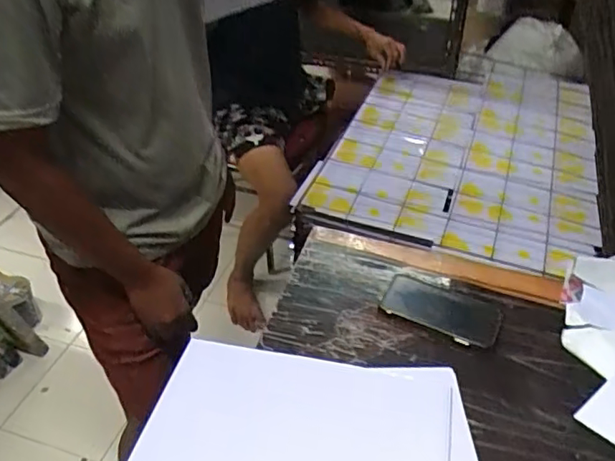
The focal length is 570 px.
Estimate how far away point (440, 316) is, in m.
0.812
